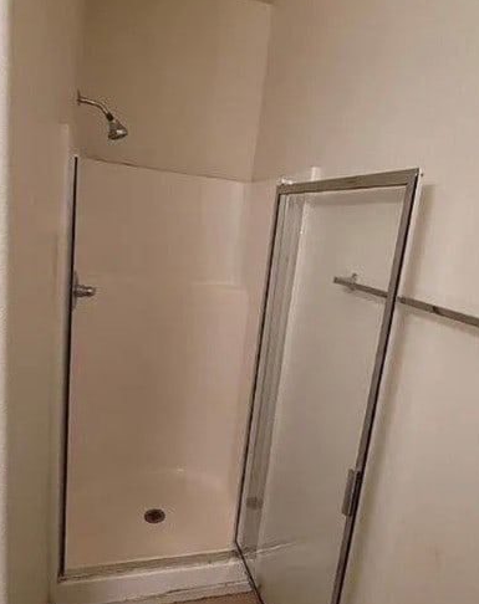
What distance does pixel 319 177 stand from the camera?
4.31ft

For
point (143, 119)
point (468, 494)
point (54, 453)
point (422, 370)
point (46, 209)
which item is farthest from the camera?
point (143, 119)

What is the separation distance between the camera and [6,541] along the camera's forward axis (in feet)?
2.84

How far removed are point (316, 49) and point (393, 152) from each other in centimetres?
73

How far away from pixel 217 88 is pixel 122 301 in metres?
1.15

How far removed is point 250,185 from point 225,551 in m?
1.66

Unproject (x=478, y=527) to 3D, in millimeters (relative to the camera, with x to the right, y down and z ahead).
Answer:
(406, 381, 696)

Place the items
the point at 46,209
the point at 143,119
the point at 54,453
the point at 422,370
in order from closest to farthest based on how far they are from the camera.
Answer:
the point at 422,370
the point at 46,209
the point at 54,453
the point at 143,119

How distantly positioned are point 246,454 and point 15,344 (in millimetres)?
1196

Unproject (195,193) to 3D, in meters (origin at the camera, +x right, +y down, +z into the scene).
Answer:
(-0.22, -0.55, 2.01)

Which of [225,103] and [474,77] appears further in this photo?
[225,103]

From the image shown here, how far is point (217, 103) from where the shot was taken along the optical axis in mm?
1978

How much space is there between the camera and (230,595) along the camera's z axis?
5.39 ft

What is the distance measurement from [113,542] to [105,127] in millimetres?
1827

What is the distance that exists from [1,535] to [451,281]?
103cm

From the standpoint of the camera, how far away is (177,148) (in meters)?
1.98

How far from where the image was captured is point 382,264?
101 cm

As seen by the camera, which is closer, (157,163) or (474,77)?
(474,77)

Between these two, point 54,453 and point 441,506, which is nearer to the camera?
point 441,506

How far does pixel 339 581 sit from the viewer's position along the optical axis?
1062mm

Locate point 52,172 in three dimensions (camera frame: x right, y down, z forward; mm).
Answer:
(-512, -361, 1107)

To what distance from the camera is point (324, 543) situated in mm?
1194

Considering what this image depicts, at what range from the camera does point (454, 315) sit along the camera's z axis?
717 mm
